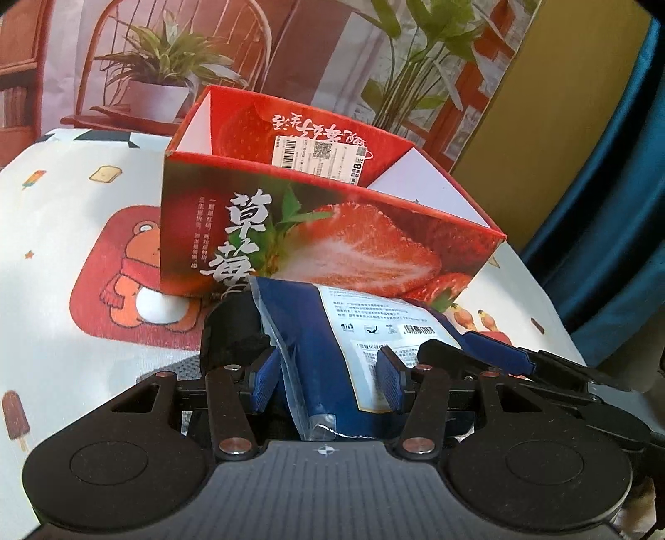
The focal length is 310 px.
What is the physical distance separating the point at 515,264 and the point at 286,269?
0.55 metres

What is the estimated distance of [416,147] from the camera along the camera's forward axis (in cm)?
42.2

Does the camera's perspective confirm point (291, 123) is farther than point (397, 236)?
Yes

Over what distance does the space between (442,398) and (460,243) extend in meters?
0.21

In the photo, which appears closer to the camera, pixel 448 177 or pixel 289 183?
pixel 289 183

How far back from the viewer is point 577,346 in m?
0.44

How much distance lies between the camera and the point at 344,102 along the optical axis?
58.6 cm

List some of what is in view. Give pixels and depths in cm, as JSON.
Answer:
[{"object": "barcode sticker", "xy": [322, 160], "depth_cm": 41.1}, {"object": "blue plastic packet", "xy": [316, 345], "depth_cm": 15.3}, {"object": "red strawberry box", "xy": [333, 241], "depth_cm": 23.2}]

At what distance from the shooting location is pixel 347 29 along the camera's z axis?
1.528 ft

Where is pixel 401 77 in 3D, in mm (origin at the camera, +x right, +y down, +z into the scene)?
(159, -433, 549)

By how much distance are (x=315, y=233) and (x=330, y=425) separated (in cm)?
13.9

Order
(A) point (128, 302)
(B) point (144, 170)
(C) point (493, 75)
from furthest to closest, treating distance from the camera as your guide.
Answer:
(C) point (493, 75)
(B) point (144, 170)
(A) point (128, 302)

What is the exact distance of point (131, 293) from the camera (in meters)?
0.23

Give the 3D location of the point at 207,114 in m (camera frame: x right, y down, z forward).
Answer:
(-0.141, -0.196, 0.311)

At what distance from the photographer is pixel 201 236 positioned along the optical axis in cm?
20.4

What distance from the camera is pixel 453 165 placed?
2.367ft

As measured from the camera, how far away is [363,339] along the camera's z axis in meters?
0.17

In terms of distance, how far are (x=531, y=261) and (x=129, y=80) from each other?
105.1 centimetres
